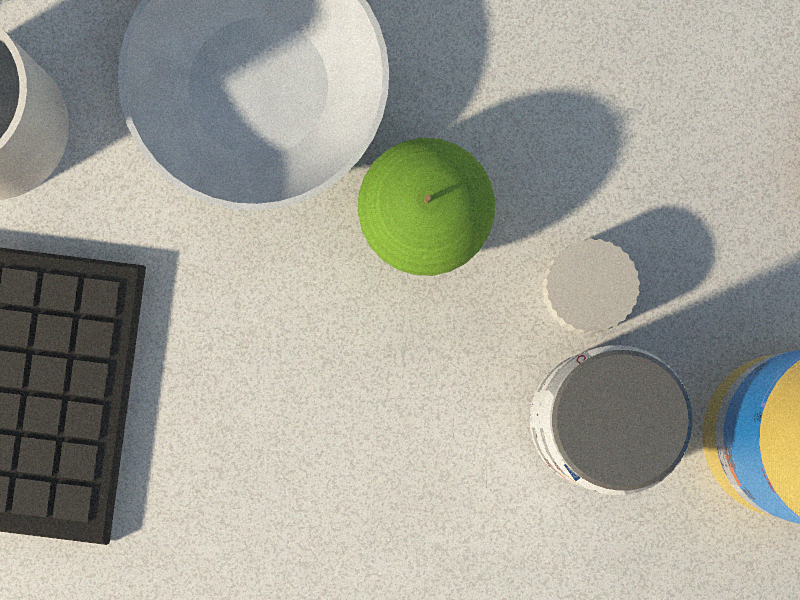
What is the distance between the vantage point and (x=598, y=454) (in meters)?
0.837

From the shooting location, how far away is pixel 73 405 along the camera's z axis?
932mm

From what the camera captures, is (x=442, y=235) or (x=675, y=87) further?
(x=675, y=87)

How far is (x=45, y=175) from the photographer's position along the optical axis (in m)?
0.948

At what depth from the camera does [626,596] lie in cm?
94.4

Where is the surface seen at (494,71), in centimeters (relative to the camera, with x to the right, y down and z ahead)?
(4.5, -10.8, 95.8)

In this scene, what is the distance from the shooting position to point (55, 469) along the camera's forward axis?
93.3 cm

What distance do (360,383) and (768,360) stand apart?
0.191m

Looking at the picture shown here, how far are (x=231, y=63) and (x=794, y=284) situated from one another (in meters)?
0.284

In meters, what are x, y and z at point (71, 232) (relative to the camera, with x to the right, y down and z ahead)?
(-0.154, -0.032, 0.953)

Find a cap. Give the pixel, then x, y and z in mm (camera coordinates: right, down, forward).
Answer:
(590, 286), at (87, -6, 925)

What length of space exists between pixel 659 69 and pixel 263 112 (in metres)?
0.188

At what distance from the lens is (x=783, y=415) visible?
2.495ft

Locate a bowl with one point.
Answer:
(253,94)

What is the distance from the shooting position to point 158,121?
93.8 centimetres

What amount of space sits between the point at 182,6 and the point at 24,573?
0.274 m

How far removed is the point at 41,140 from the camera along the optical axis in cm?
90.0
